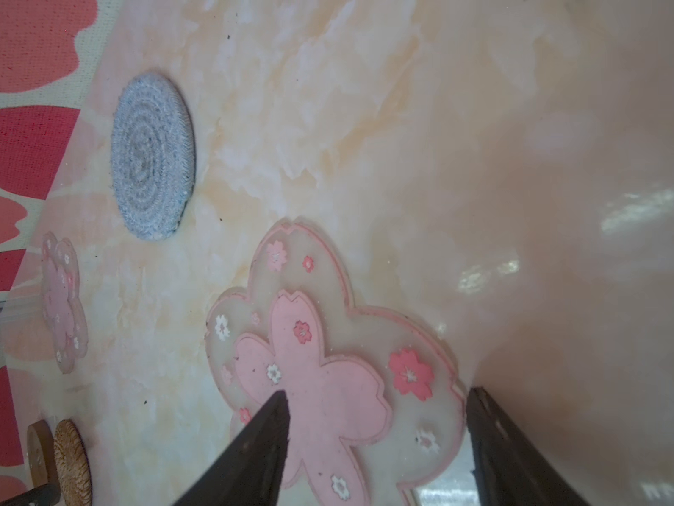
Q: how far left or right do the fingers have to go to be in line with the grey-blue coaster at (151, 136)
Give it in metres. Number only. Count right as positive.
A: -0.147
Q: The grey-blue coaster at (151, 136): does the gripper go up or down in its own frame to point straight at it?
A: up
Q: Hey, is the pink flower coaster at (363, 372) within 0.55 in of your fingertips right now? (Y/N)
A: N
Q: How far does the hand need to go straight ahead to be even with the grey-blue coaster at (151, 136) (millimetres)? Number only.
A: 137
